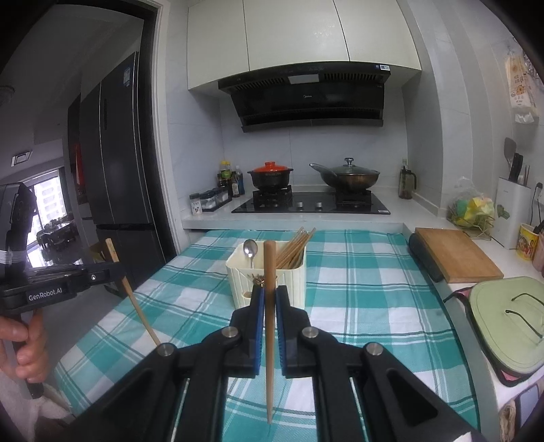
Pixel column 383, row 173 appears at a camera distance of 115.5cm.
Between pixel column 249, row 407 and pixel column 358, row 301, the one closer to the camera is pixel column 249, row 407.
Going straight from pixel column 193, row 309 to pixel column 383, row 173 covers 128.3cm.
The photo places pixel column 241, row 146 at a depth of 134.8cm.
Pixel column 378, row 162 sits 113.4cm from the camera.
